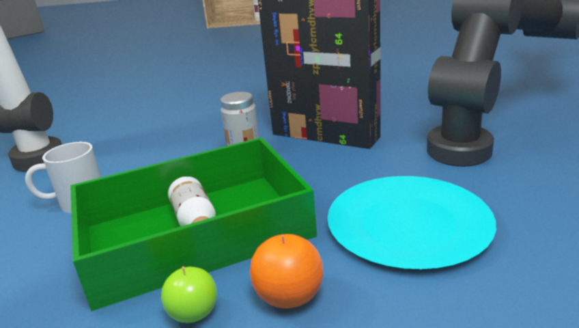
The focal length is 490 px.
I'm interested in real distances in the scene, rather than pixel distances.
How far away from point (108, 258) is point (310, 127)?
19.23 inches

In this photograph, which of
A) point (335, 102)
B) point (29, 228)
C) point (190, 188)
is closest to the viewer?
point (190, 188)

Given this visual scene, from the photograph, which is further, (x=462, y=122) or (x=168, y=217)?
(x=462, y=122)

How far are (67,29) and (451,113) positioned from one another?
81.10 inches

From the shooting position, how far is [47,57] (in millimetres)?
1803

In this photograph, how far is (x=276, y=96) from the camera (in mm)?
948

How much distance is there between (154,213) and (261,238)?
21.3 centimetres

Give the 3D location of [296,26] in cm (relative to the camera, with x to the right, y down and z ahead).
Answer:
(1.3, -24.2, 85.9)

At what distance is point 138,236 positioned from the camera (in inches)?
27.86

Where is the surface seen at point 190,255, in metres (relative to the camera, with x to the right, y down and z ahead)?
(-0.123, 0.114, 0.605)

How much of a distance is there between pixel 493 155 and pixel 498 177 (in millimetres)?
77

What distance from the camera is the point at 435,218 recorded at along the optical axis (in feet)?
2.233

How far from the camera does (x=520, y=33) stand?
152.8 cm

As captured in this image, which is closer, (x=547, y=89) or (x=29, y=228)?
(x=29, y=228)

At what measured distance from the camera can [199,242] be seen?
1.975 ft

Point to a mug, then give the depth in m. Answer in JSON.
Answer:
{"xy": [65, 171], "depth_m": 0.753}

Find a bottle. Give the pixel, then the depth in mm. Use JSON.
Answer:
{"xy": [190, 201], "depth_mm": 681}

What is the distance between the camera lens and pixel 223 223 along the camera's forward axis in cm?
60.4

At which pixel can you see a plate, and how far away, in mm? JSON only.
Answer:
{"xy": [412, 222], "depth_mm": 677}

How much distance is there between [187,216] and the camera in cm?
67.0

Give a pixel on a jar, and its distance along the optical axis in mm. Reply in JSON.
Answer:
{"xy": [239, 117], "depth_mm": 831}
